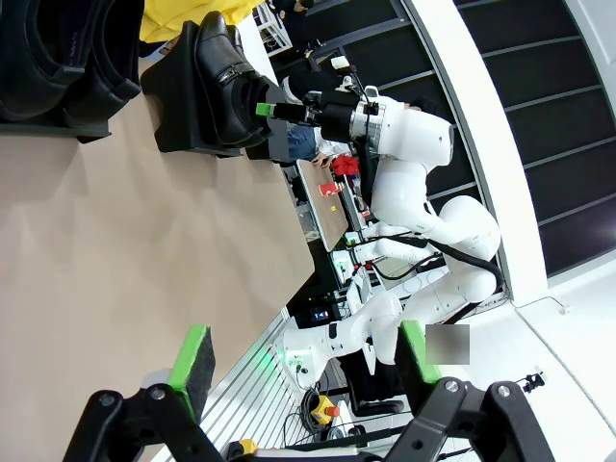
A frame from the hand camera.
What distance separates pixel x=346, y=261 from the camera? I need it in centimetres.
227.1 centimetres.
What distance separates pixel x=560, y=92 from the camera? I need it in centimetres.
350.4 centimetres.
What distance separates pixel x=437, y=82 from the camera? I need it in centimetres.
408.2 centimetres.
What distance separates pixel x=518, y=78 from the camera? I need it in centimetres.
364.7 centimetres.
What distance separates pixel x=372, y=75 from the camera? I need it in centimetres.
431.4 centimetres.
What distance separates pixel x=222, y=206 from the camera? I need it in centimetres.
71.5 centimetres.
